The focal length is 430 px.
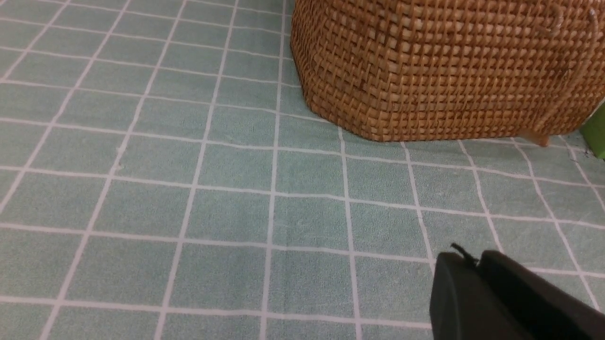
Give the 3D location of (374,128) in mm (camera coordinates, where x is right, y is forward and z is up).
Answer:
(50, 303, 33)

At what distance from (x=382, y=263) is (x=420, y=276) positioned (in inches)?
0.86

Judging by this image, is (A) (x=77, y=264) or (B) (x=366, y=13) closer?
(A) (x=77, y=264)

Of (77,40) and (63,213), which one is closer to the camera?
(63,213)

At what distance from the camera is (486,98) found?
30.5 centimetres

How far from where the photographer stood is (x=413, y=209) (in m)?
0.27

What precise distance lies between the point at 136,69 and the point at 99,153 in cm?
9.5

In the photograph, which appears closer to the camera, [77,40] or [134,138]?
[134,138]

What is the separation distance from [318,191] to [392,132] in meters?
0.08

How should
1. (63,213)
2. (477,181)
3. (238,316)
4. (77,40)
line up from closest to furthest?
1. (238,316)
2. (63,213)
3. (477,181)
4. (77,40)

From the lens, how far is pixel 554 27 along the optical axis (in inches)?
10.64

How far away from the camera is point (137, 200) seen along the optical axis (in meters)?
0.24

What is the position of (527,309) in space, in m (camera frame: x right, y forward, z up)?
(0.048, 0.092, -0.029)

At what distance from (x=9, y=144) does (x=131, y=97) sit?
0.265 feet

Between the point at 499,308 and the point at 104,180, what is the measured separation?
22.6 centimetres

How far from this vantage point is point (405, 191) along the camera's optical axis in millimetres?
283

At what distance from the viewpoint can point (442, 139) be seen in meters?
0.33

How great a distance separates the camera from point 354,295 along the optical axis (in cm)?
22.3

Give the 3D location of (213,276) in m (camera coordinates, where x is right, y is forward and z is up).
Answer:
(-0.046, 0.217, -0.052)

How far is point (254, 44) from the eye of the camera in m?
0.38

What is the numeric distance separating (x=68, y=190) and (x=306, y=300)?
145mm

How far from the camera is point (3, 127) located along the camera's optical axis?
26.5 cm

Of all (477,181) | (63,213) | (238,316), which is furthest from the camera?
(477,181)
